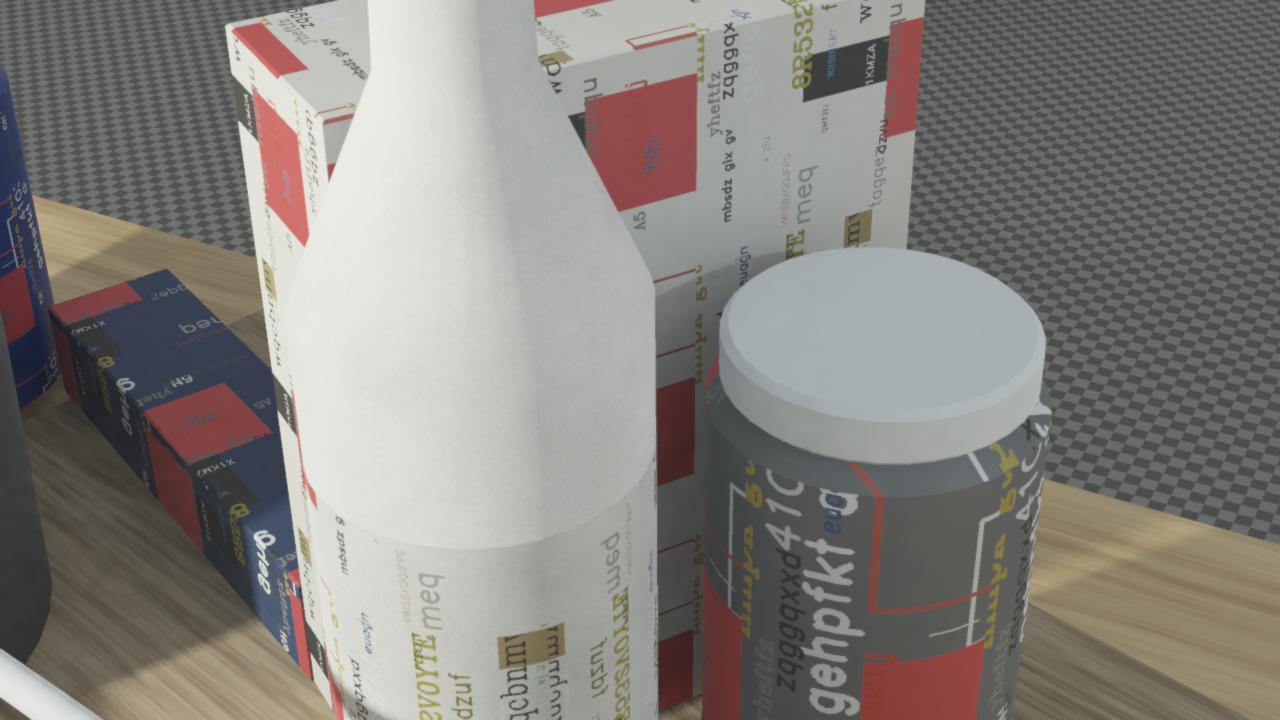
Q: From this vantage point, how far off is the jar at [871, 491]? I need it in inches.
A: 16.9
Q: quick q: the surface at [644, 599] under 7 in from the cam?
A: no
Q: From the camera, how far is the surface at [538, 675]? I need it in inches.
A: 15.9
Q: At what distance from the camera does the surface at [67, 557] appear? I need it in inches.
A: 24.5
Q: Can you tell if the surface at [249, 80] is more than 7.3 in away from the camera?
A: yes
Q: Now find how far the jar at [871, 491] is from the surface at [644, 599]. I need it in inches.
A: 2.2
